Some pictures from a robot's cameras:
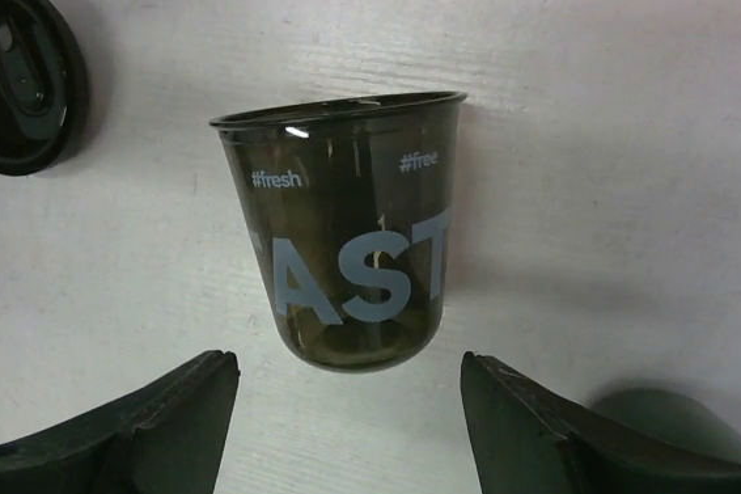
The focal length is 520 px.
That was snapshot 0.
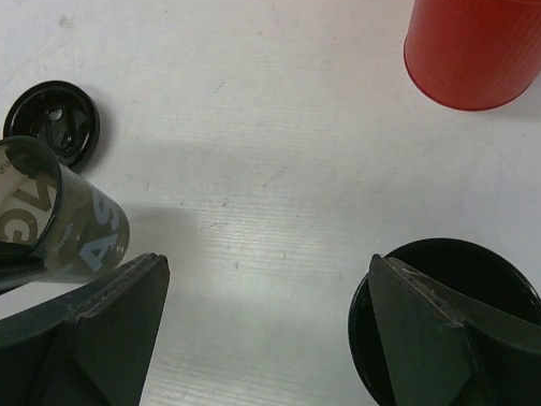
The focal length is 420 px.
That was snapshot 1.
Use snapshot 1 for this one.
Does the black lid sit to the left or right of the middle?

left

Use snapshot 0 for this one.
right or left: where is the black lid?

left

